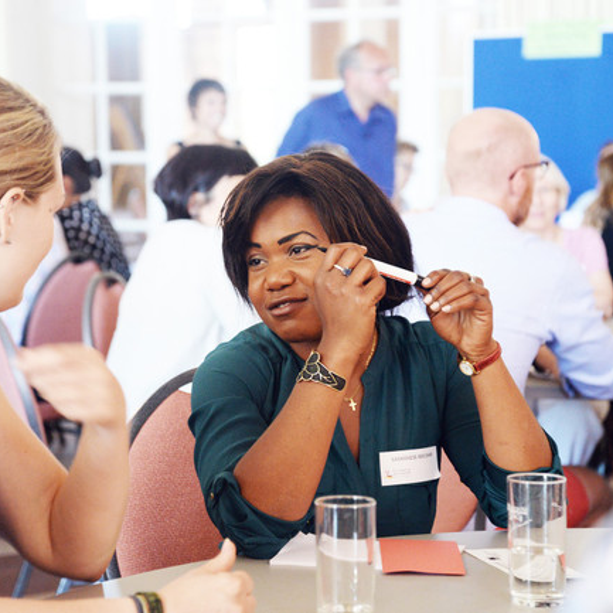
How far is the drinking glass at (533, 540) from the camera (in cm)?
115.0
